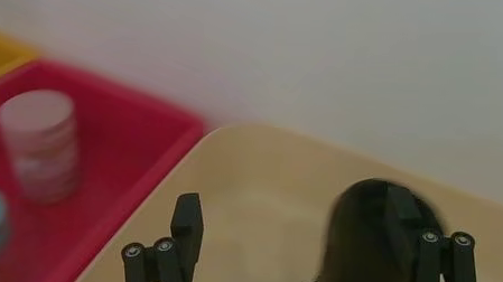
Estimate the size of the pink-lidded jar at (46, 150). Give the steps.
True size ≈ 8.7 cm
Endpoints: (29, 92), (61, 199)
Size in pixels = √((61 - 29)² + (199 - 92)²) = 112 px
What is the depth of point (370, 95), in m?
0.33
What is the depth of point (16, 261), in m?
0.30
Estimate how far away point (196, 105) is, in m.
0.40
